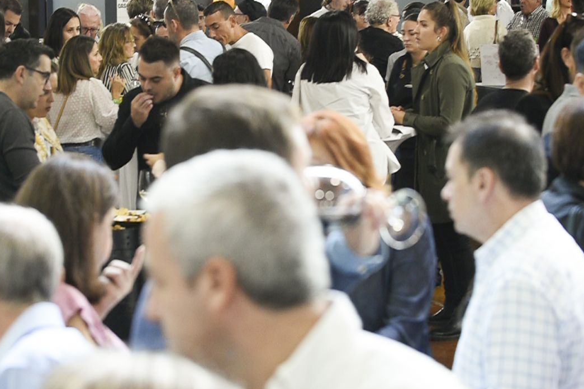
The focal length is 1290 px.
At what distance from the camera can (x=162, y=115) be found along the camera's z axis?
18.1ft

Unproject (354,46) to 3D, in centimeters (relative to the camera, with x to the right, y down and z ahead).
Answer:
(29, -69, 598)

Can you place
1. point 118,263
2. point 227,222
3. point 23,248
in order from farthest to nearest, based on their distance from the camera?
point 118,263 > point 23,248 > point 227,222

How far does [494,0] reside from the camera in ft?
38.6

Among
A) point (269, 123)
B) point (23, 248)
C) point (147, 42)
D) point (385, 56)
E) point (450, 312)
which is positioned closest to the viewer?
point (269, 123)

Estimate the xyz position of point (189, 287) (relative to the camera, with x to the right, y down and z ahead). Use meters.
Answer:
(-0.12, 0.11, 1.50)

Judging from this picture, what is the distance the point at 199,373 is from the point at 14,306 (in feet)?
3.63

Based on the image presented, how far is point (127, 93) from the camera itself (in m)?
5.84

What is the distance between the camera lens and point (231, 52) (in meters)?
5.40

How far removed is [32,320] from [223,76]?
318 centimetres

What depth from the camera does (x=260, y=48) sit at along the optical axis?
8449 millimetres

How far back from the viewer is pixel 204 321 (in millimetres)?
1515

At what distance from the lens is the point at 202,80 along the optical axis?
595 cm

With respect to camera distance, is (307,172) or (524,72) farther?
(524,72)

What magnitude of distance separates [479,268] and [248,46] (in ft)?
19.0

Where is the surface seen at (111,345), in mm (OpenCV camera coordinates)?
(-389, 326, 2762)

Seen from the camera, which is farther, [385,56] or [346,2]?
[346,2]

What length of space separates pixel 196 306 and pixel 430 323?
17.7ft

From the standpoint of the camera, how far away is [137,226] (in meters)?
5.48

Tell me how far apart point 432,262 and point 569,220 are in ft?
1.53

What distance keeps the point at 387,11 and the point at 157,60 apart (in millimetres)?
4227

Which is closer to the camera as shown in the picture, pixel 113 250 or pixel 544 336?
pixel 544 336

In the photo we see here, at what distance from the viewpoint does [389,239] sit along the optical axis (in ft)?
7.23
